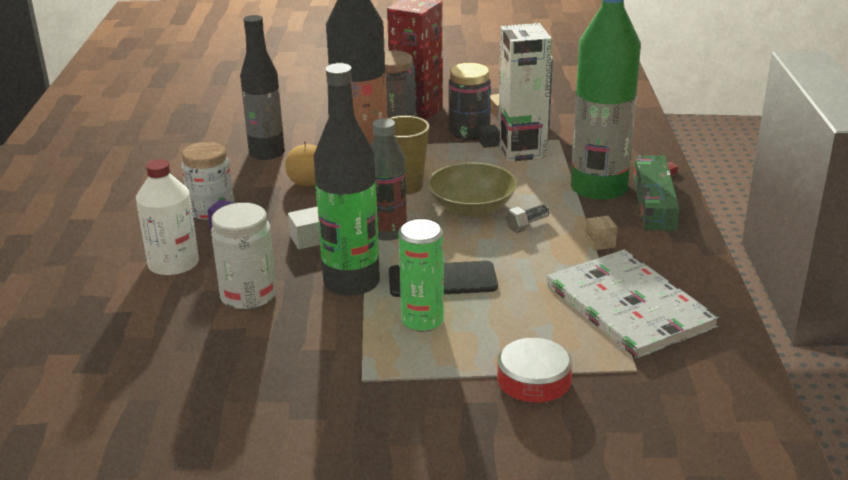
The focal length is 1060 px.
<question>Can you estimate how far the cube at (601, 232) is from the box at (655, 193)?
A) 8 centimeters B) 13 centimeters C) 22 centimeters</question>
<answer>B)</answer>
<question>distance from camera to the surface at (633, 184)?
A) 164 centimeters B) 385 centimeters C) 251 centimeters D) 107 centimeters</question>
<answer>A)</answer>
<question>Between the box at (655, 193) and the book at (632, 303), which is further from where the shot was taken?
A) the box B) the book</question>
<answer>A)</answer>
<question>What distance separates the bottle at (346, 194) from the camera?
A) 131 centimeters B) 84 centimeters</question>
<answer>A)</answer>
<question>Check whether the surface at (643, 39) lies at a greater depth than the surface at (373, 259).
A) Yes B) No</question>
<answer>A)</answer>
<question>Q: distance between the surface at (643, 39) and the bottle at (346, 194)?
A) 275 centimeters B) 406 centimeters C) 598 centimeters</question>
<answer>A)</answer>
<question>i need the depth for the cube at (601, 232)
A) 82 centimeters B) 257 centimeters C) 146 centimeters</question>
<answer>C)</answer>
